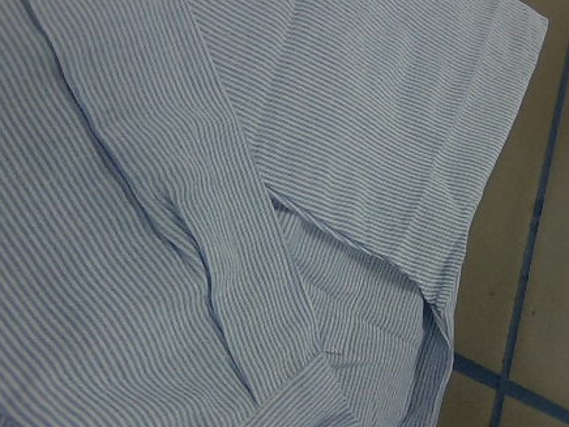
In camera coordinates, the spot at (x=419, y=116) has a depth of 0.340m.
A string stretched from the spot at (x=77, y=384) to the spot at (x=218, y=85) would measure 0.129m.
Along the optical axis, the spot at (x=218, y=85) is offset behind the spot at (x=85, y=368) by 0.043m.
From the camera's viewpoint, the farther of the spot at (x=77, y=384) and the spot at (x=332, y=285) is the spot at (x=332, y=285).
